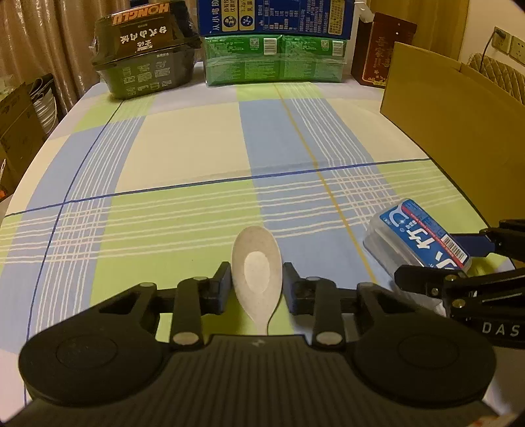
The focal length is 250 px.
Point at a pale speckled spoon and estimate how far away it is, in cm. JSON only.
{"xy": [257, 269], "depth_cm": 15.6}
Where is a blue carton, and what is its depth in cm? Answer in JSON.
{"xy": [275, 16], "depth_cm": 31.2}
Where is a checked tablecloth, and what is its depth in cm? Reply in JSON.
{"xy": [184, 144], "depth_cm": 27.2}
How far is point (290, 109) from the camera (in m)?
0.332
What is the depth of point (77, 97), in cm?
104.8
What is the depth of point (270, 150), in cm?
26.3
